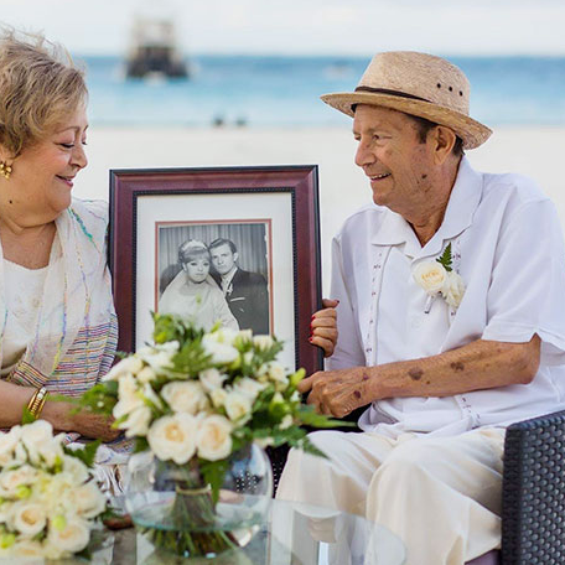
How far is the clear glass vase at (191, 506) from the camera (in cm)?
234.8
